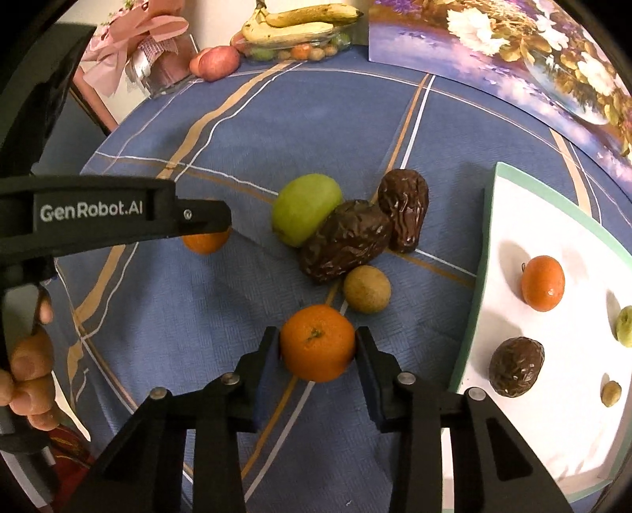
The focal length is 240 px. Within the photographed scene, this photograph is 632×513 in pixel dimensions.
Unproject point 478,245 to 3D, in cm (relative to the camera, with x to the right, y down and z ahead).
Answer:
(11.2, -1.7, 13.8)

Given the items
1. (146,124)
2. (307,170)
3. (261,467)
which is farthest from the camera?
(146,124)

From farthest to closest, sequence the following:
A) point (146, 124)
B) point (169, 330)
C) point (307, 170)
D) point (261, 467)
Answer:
point (146, 124)
point (307, 170)
point (169, 330)
point (261, 467)

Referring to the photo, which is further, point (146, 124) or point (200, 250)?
point (146, 124)

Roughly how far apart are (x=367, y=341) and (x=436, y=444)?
0.060 metres

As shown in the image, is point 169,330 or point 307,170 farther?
point 307,170

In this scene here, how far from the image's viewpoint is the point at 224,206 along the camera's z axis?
0.134 meters

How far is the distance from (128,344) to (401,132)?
30.1cm

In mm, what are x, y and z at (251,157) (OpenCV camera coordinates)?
(-57, -103, 197)

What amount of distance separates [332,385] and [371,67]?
37.7 cm

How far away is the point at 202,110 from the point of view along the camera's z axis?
10.21 inches

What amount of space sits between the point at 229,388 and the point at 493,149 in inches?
10.56

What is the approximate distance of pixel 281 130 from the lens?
205mm

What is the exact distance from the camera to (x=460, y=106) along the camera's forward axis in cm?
19.1

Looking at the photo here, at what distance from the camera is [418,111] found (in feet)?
0.629

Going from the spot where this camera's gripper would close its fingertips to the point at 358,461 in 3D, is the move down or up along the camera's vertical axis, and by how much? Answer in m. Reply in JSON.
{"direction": "down", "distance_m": 0.072}

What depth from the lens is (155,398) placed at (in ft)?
0.201

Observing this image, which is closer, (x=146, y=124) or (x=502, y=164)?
(x=502, y=164)

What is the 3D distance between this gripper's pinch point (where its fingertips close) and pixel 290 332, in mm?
24

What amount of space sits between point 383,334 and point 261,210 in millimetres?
121

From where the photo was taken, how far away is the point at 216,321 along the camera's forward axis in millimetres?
148

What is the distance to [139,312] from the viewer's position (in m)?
0.160

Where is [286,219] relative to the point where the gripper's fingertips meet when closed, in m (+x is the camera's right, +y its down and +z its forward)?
(-0.017, -0.065, 0.005)

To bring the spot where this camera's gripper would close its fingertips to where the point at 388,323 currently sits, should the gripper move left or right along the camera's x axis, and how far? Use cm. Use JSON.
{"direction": "right", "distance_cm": 4.1}

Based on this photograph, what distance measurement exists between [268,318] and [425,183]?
0.131m

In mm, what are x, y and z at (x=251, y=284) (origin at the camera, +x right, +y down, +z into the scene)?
(-41, 9, 153)

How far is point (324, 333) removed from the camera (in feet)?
0.346
